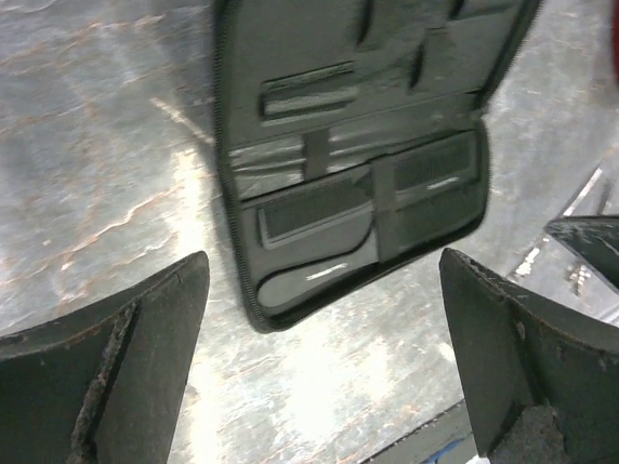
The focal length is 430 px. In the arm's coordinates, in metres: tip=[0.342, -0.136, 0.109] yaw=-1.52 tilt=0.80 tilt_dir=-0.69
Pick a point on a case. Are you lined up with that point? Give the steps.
Case: pixel (361, 58)
Spot straight below the gripper: (223, 195)
Gap right in the image ≈ 0.077 m
Gap up in the image ≈ 0.067 m
Image right, in the arm's axes = (cos(yaw), sin(yaw)) = (cos(-1.52), sin(-1.52)) = (0.051, -0.999)
Image up, in the arm's axes = (-sin(yaw), cos(yaw)) = (0.999, 0.051)
Move = gap right · image right + gap up · image up = 0.077 · (0.051, -0.999) + 0.067 · (0.999, 0.051) = (0.071, -0.074) m
Goal = tip + move = (0.342, -0.136) + (0.071, -0.074) = (0.413, -0.210) m
Distance to move = √(0.071² + (-0.074)²) = 0.103 m
Lined up (within 0.02 m)? 0.103 ≥ 0.02, so no
